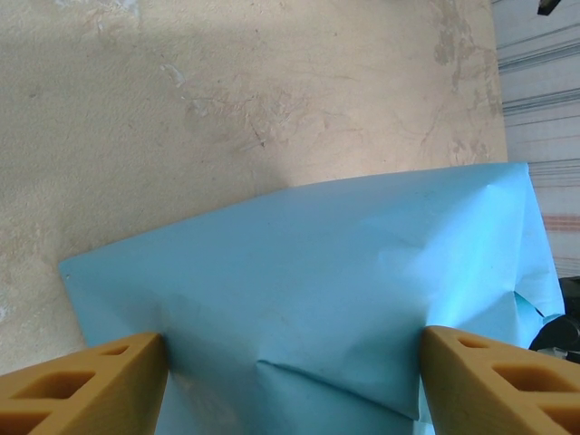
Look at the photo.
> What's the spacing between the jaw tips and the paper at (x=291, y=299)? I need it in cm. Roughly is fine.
2 cm.
